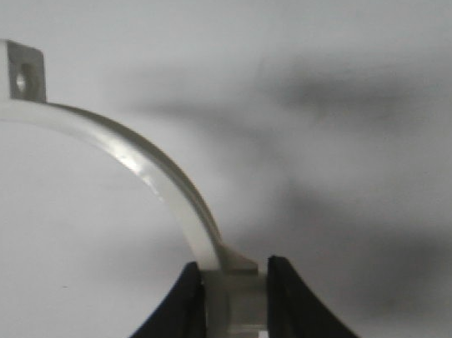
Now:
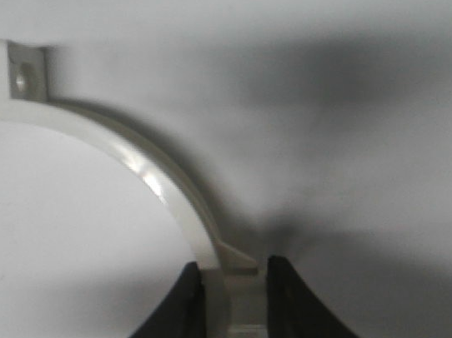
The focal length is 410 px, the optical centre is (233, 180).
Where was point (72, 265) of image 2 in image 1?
out of view
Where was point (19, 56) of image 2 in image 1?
moved
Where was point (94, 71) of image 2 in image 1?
out of view
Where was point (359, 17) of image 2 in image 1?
[123, 80]
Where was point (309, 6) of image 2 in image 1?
[91, 73]
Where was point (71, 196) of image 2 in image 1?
out of view
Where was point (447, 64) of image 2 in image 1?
[180, 109]
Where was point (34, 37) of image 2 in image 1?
out of view
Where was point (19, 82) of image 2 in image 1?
moved
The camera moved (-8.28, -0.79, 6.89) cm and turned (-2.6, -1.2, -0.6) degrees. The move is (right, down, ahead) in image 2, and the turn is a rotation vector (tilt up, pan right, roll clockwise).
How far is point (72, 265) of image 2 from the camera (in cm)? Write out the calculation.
Same point in image 1: out of view, so can't triangulate
Depth ≈ 13.6 cm
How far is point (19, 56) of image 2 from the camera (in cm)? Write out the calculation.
Same point in image 1: it moved, so can't triangulate
Depth ≈ 11.1 cm
